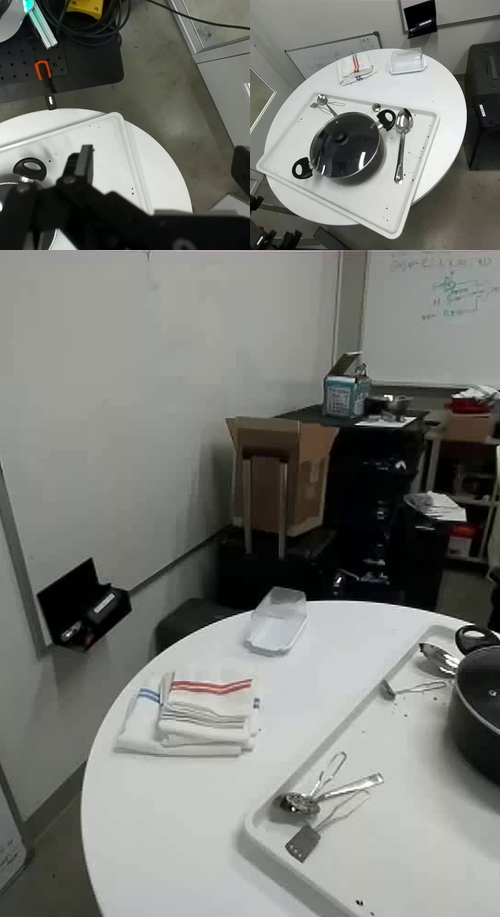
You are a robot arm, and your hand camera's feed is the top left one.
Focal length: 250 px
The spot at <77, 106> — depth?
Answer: The distance from the camera to the spot at <77, 106> is 151.6 centimeters.
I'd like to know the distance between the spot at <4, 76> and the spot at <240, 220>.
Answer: In the real scene, the spot at <4, 76> and the spot at <240, 220> are separated by 63.9 centimeters, point to point.
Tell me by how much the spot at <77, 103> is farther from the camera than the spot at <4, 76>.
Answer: Depth-wise, the spot at <77, 103> exceeds the spot at <4, 76> by 89.6 centimeters.
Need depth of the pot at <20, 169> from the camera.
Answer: From the viewpoint of this photo, the pot at <20, 169> is 63.0 centimeters away.
